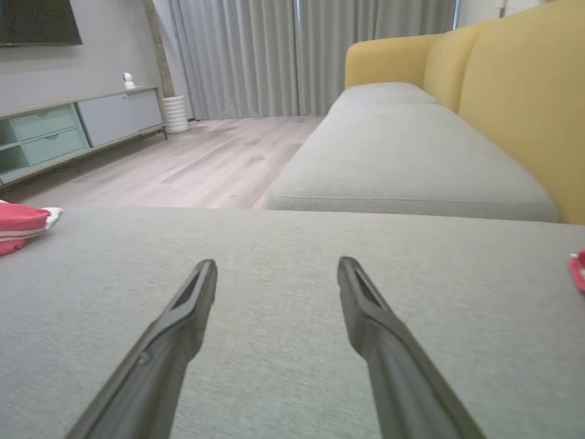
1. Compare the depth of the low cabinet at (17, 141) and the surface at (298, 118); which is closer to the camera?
The low cabinet at (17, 141).
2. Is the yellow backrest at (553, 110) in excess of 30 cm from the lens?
Yes.
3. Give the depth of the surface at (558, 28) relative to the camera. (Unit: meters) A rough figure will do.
0.67 m.
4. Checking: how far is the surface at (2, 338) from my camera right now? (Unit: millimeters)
250 mm.
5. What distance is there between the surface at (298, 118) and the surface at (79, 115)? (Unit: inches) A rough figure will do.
85 in.
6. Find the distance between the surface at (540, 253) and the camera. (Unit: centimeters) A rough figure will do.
32 cm.
